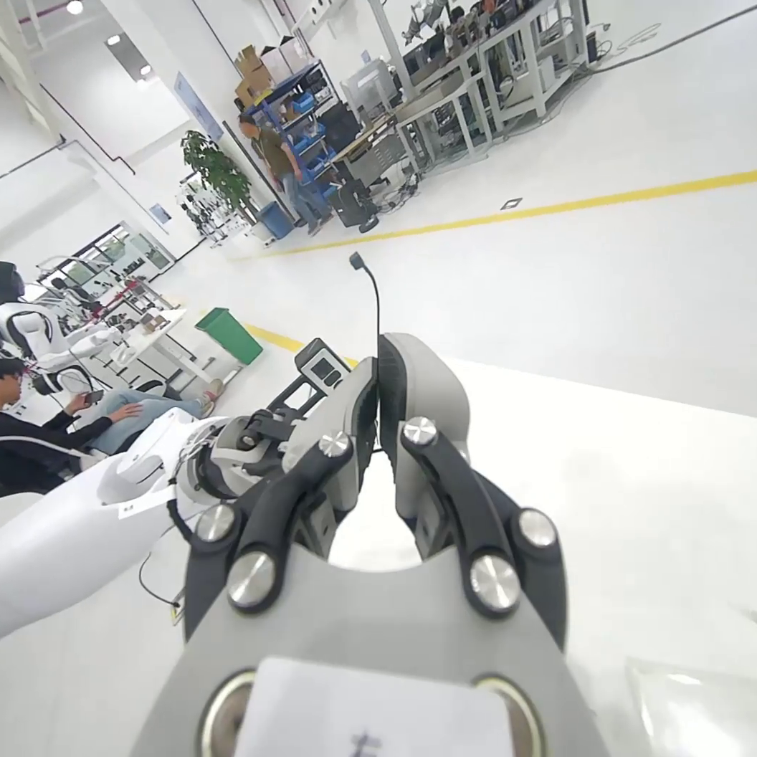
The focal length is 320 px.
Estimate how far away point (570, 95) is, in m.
3.064
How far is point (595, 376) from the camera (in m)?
1.165
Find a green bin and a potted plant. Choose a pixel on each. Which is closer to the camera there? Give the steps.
Green bin: pixel (219, 324), depth ≈ 244.0 cm
Potted plant: pixel (203, 156), depth ≈ 451.5 cm
Comparison: 244.0 < 451.5
Closer: green bin
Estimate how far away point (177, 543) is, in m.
1.625
